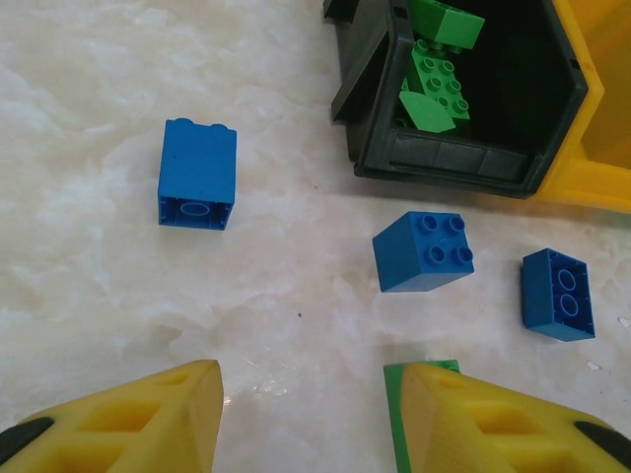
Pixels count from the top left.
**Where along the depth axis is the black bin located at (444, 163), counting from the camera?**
That's 0.215 metres.

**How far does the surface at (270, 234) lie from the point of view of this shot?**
About 0.203 metres.

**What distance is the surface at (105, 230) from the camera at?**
I'd estimate 0.176 metres.

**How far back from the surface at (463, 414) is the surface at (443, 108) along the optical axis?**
Roughly 0.167 metres.

